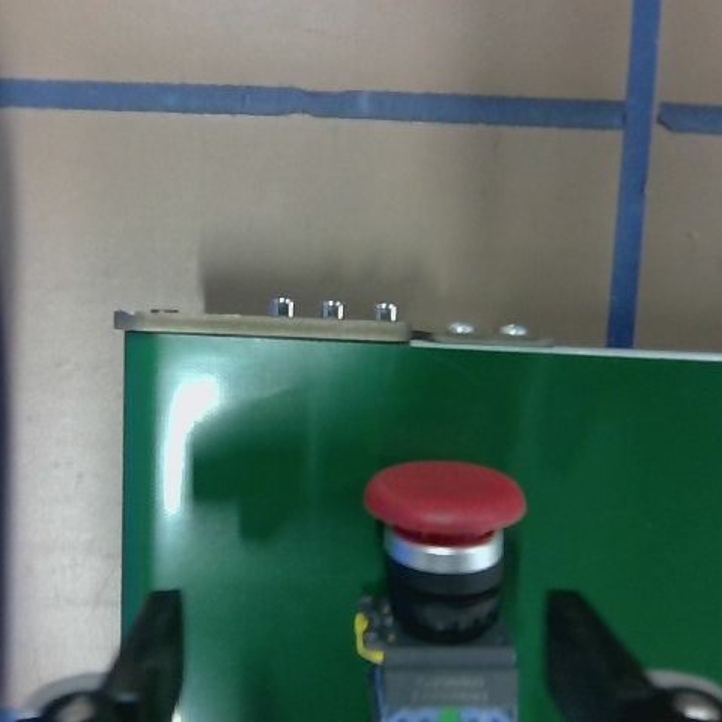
**distance gripper fingertips→the red button at [439, 503], in cm?**
3.5

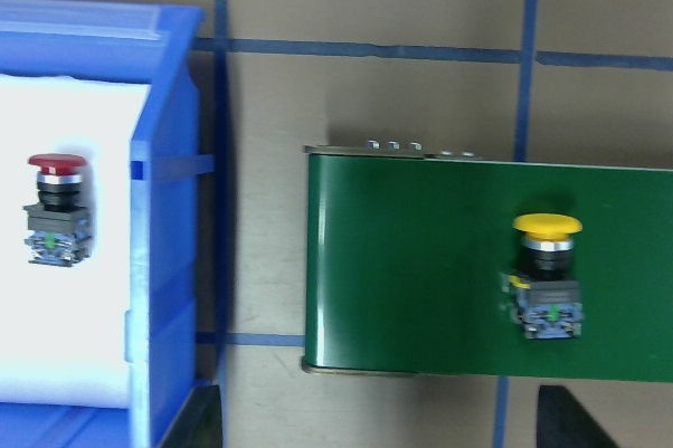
**distance gripper fingertips→the red button at [54, 163], in cm?**
30.3

